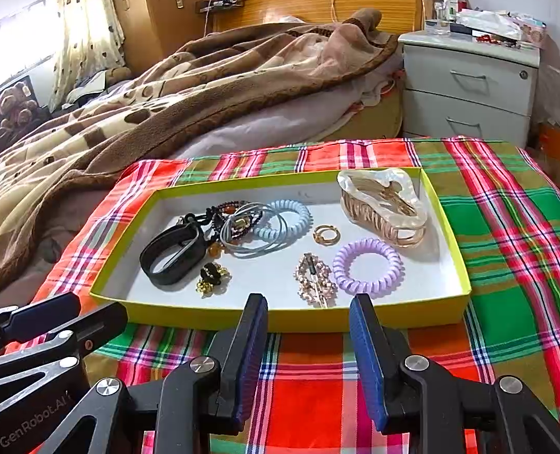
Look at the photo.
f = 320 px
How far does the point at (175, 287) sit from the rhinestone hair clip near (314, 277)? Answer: approx. 12 cm
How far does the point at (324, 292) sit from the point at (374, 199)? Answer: approx. 8 cm
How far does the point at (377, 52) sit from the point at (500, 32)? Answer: approx. 39 cm
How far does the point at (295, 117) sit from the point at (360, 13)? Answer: approx. 54 cm
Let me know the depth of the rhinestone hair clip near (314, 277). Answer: approx. 24 cm
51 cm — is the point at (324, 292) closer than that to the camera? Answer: yep
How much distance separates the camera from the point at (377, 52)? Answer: approx. 77 cm
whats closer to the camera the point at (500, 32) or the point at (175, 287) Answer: the point at (175, 287)
